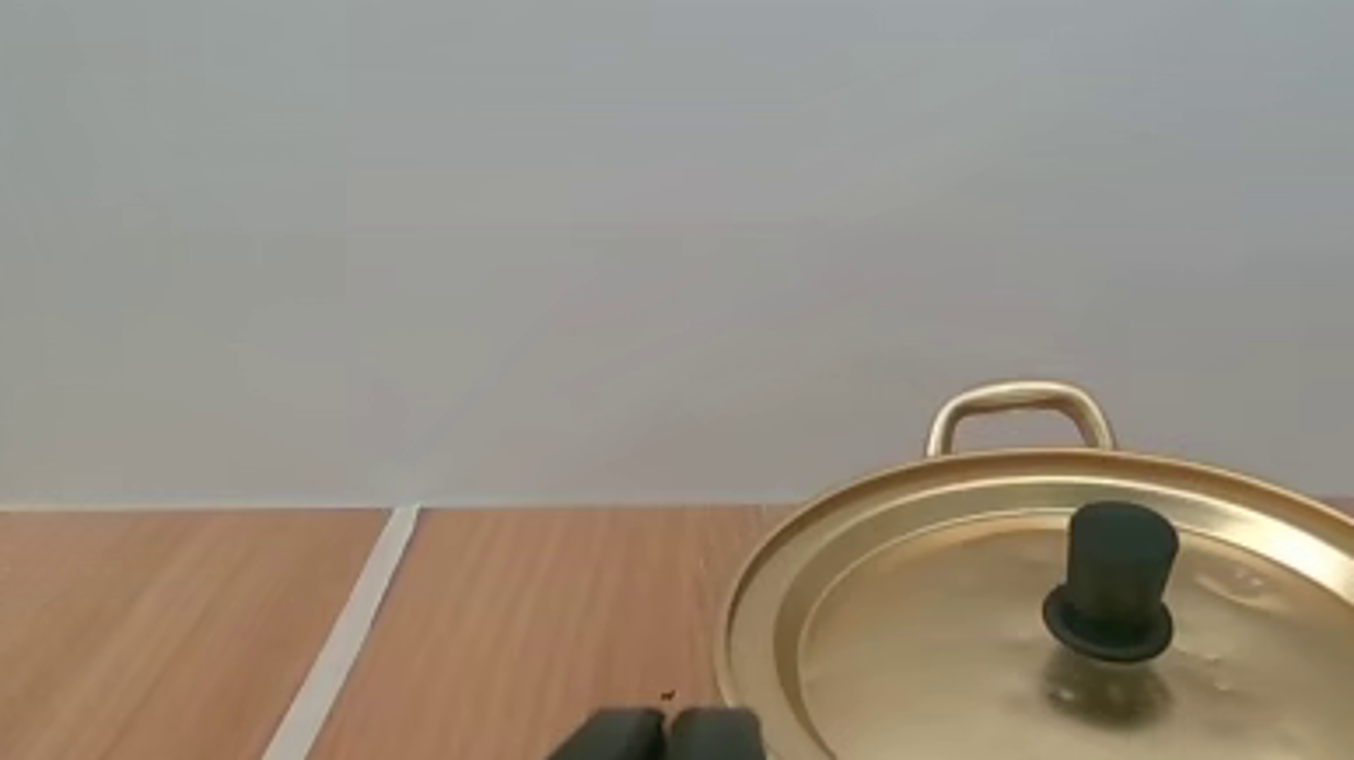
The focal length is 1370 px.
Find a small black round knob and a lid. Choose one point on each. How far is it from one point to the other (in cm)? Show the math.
Small black round knob: pixel (1110, 611), depth: about 27.8 cm
Lid: pixel (1100, 688), depth: about 27.1 cm
Offset across the image: about 1.5 cm
Depth offset = 27.8 - 27.1 = 0.7 cm
Total distance = sqrt(offset across the image^2 + depth offset^2) = sqrt(1.5^2 + 0.7^2) = 1.7 cm
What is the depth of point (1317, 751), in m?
0.260
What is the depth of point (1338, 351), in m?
0.474
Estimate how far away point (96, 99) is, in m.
0.434
